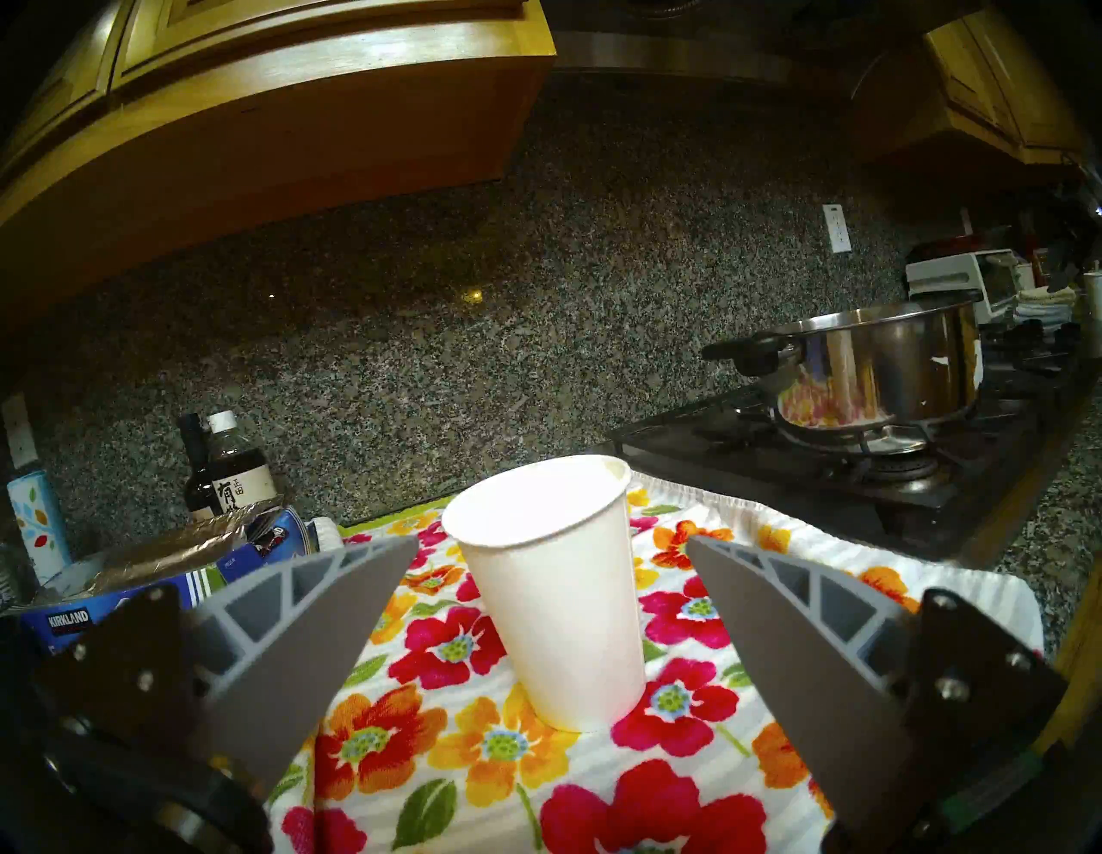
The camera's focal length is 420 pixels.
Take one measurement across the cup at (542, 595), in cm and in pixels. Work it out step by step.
Physical size: about 12.4 cm
Endpoints: (534, 463), (551, 725)
Size in the image = sqrt((551 - 534)^2 + (725 - 463)^2) = 263 px
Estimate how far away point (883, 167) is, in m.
0.881
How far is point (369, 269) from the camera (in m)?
0.584
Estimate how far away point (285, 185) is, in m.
0.472
